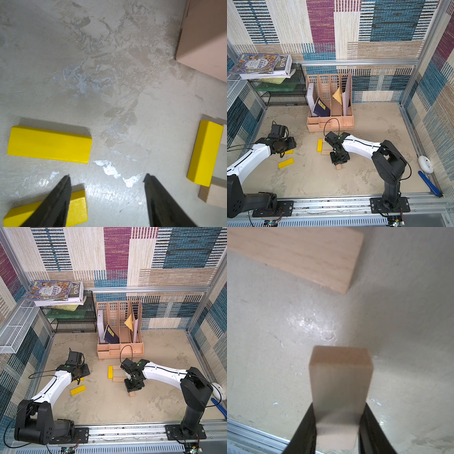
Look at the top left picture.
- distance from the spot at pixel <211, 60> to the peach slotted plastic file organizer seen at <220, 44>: 3.5 cm
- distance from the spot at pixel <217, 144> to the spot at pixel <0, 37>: 32.5 cm
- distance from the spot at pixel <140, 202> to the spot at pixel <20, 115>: 19.7 cm
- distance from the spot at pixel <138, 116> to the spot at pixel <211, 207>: 18.9 cm
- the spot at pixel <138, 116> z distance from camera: 18.6 cm
